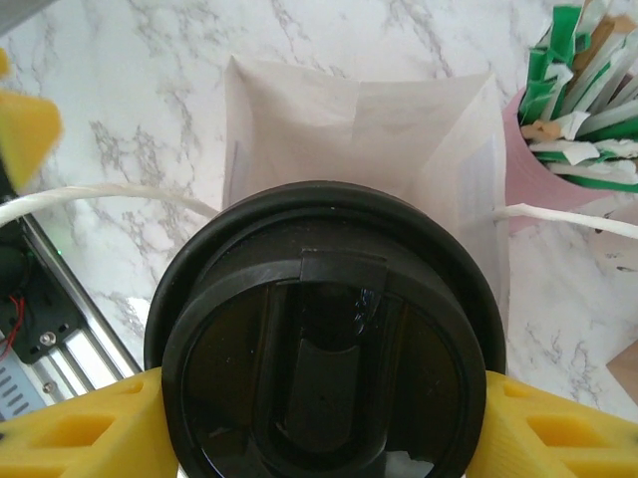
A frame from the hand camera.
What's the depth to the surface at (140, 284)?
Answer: It's 418 millimeters away.
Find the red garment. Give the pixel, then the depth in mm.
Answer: I don't see any red garment in this image.
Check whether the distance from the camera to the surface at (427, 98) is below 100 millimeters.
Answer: no
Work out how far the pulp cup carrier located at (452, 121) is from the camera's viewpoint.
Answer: I don't see the pulp cup carrier anywhere in the frame.
